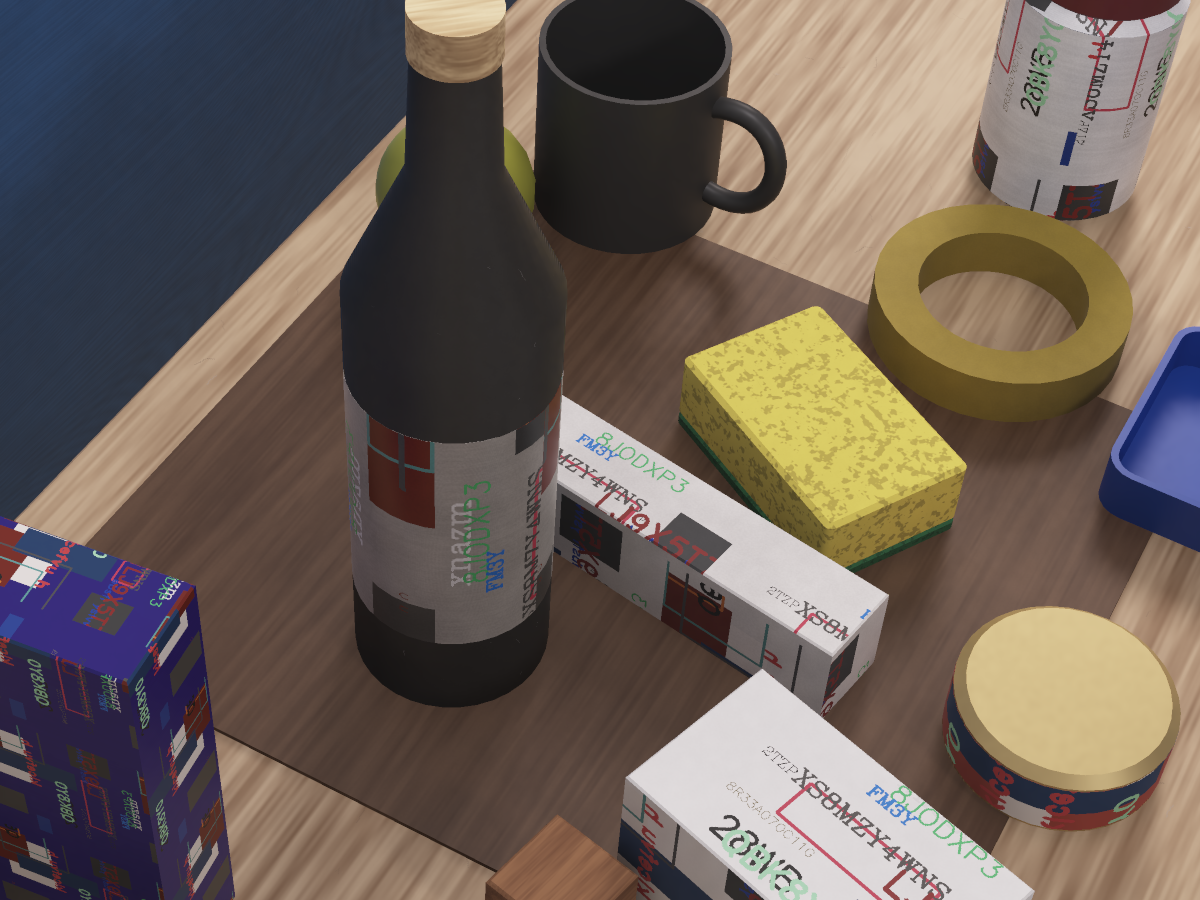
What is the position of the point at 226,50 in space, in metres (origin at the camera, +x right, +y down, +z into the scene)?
(-0.237, -0.253, 1.445)

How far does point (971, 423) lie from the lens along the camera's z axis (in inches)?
38.89

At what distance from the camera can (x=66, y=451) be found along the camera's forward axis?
1.461 meters

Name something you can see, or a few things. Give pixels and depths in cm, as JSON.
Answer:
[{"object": "bottle", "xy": [453, 386], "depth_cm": 74.2}, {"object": "sponge", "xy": [820, 440], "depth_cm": 92.3}]

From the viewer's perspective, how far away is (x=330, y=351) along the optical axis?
997 mm

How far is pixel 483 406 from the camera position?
0.751m

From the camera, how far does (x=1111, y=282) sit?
1018mm

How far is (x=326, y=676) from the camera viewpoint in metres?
0.880

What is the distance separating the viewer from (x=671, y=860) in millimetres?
777

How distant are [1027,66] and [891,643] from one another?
28.8 cm

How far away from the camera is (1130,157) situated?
1058 mm

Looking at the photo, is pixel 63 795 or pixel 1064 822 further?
pixel 1064 822

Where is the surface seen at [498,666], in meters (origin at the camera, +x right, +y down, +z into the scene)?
(-0.038, 0.082, 0.862)

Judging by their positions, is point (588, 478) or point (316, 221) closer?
point (588, 478)

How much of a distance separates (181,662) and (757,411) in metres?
0.317

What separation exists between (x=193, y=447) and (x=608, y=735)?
22.3cm

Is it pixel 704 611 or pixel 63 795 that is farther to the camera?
pixel 704 611

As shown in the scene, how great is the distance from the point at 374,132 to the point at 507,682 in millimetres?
884
